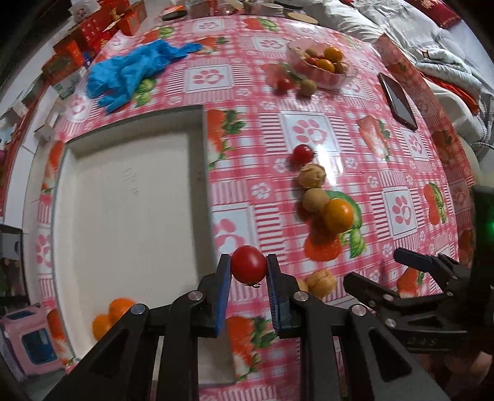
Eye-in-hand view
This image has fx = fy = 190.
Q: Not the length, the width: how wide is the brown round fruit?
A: 0.025 m.
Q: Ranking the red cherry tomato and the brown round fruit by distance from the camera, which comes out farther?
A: The brown round fruit.
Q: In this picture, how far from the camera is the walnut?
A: 0.186 m.
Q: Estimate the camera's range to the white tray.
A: 0.186 m.
